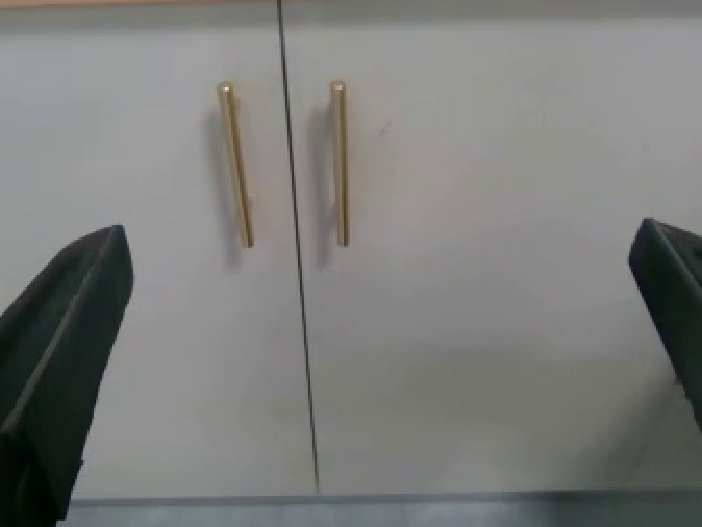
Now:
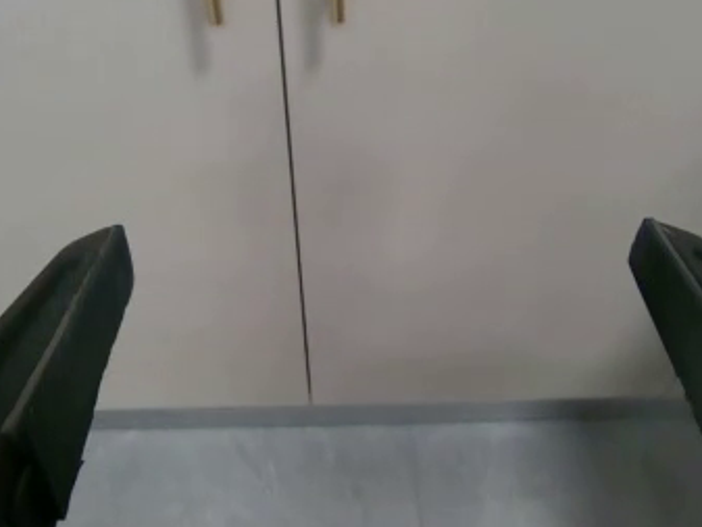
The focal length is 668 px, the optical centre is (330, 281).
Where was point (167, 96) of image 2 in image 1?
[205, 281]
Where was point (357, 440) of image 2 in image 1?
[358, 517]
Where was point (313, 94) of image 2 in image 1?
[323, 279]
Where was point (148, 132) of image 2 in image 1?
[188, 304]
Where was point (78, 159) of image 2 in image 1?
[129, 322]
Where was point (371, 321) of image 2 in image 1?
[370, 433]
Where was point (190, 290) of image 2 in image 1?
[218, 412]
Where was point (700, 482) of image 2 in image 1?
out of view
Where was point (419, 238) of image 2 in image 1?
[411, 375]
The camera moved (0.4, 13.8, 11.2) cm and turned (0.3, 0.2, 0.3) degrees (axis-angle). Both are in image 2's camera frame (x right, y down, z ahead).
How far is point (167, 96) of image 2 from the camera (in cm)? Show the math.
Same point in image 1: (205, 281)
Lens distortion: small
Corrected for the turn = (205, 281) rotated by (-0.3, -0.2, -0.3) degrees = (203, 285)
Parallax in y = 285 − 96 = 189 px
Pixels from centre = 285 − 281 = 4 px
Depth = (focal length × move down − pixels from centre × move ahead) ÷ parallax = (668 × 13.8 − 4 × 11.2) ÷ 189 = (9218.4 − 44.8) ÷ 189 = 9173.6 ÷ 189 = 48.5 cm
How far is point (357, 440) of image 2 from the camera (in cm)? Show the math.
Same point in image 1: (358, 517)
Lens distortion: small
Corrected for the turn = (358, 517) rotated by (-0.3, -0.2, -0.3) degrees = (357, 521)
Parallax in y = 521 − 440 = 81 px
Pixels from centre = 521 − 281 = 240 px
Depth = (focal length × move down − pixels from centre × move ahead) ÷ parallax = (668 × 13.8 − 240 × 11.2) ÷ 81 = (9218.4 − 2688) ÷ 81 = 6530.4 ÷ 81 = 80.6 cm
